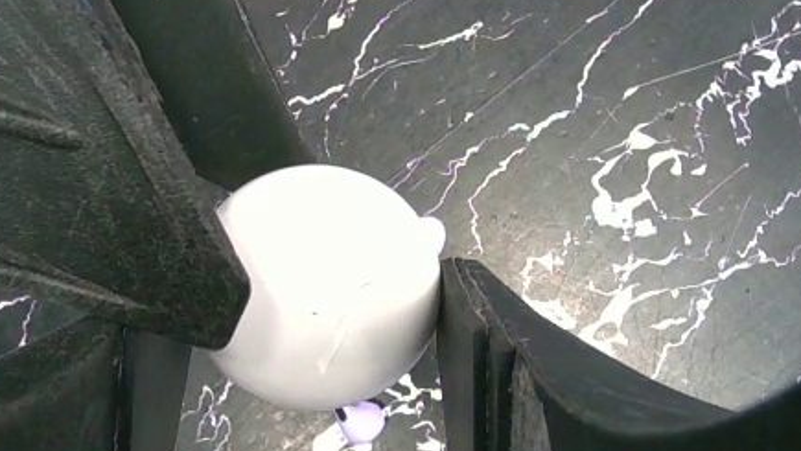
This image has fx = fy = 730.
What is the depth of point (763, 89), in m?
0.275
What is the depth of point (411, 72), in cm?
29.6
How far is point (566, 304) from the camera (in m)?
0.271
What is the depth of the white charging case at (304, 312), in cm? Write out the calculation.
True size ≈ 4.7 cm
Opposite edges: (262, 398), (371, 179)
Size in the image = sqrt((371 - 262)^2 + (398 - 179)^2) = 245 px
Depth = focal length * true size / size in the image = 730 * 4.7 / 245 = 14.0 cm
